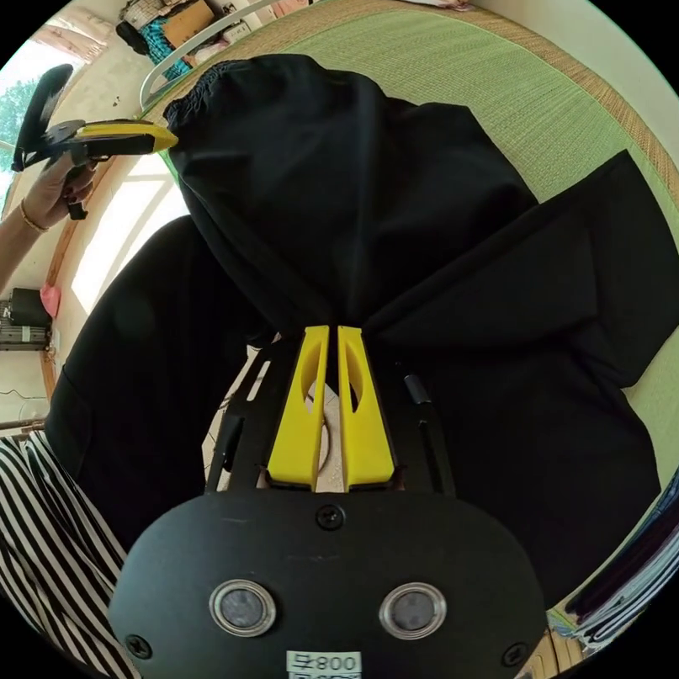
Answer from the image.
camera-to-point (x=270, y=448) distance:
2.5 inches
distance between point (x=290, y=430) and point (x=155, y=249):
10.5 inches
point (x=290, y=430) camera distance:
2.8 inches
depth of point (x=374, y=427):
2.9 inches
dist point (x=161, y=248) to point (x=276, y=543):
11.4 inches
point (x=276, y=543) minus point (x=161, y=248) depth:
-6.7 inches
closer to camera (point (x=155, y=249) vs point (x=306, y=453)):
Point (x=306, y=453)
